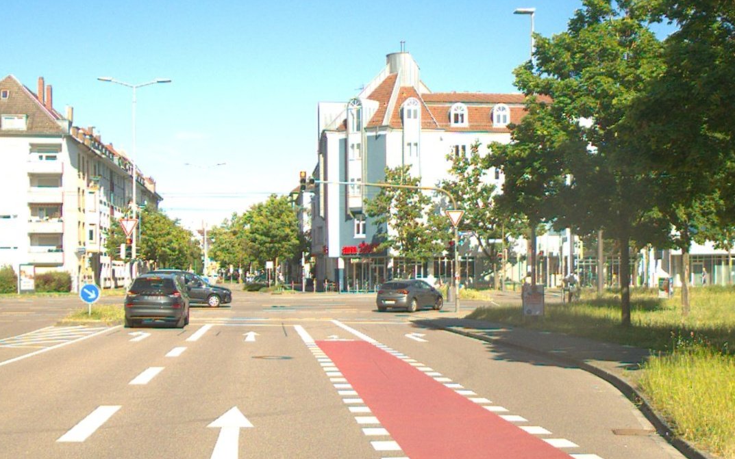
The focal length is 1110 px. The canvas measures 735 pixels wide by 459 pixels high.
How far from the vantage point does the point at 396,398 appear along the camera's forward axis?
15.1 m

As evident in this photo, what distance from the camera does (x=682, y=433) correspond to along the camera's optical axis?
35.2 ft

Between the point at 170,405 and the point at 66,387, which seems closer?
the point at 170,405

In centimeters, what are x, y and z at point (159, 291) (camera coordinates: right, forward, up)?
(-644, 3465, -184)

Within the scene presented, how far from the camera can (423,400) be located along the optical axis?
1494 centimetres

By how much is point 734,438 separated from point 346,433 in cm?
416

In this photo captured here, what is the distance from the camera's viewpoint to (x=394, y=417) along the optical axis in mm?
12935

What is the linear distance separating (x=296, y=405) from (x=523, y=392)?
3652 mm

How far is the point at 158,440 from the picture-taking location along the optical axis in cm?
1102

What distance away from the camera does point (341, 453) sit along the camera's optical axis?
33.6 ft

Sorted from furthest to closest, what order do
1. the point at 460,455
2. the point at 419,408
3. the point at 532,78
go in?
the point at 532,78, the point at 419,408, the point at 460,455

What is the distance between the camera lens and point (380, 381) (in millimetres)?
17580

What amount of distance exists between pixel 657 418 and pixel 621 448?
218 cm

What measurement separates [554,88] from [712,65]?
922 cm

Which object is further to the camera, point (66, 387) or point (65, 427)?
point (66, 387)

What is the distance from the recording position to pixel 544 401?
49.0 ft

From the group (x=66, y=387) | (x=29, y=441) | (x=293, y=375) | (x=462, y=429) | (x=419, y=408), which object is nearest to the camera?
(x=29, y=441)

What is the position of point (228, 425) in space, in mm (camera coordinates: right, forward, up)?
(-1539, 12282, -2073)

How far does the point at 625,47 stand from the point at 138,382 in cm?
1882

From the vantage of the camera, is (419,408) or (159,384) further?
(159,384)

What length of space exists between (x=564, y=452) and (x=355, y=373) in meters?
9.01

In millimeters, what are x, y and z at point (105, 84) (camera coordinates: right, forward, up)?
(-11799, 51027, 6246)

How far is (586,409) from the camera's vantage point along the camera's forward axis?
45.6ft
